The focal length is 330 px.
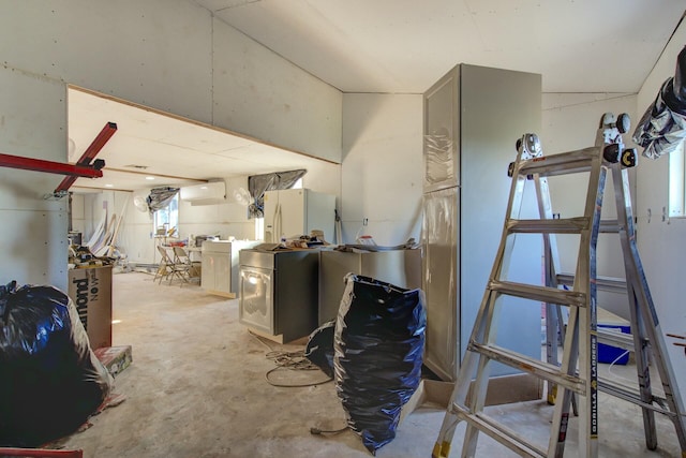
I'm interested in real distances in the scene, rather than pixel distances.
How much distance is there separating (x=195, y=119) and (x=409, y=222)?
268 cm

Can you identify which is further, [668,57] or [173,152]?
[173,152]

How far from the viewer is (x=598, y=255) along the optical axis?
340cm

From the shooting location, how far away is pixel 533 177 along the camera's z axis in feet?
5.25

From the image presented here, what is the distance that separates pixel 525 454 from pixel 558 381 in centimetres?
28

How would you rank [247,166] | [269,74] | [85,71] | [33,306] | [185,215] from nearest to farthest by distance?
1. [33,306]
2. [85,71]
3. [269,74]
4. [247,166]
5. [185,215]

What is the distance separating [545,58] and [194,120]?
3157 mm

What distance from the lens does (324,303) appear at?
10.5 ft

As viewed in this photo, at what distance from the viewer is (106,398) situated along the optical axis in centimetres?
198

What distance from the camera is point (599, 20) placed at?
7.86 ft

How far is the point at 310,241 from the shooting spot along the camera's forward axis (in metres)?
3.41

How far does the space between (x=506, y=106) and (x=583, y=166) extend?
2.82ft

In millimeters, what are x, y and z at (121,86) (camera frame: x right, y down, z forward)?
(-1541, -993, 2279)

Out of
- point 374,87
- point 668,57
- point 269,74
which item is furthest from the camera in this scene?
point 374,87

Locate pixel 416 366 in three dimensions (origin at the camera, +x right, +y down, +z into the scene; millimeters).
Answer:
(376, 703, 1677)

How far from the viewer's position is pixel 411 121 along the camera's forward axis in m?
4.19

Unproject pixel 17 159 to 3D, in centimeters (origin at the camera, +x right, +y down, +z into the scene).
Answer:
(-164, -35, 165)

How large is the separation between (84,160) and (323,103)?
9.38ft

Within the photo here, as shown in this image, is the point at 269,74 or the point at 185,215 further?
the point at 185,215

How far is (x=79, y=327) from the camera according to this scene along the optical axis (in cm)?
187

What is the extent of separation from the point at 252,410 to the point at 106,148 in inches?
166

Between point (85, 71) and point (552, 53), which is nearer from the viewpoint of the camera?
point (85, 71)

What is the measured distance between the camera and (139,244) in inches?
349
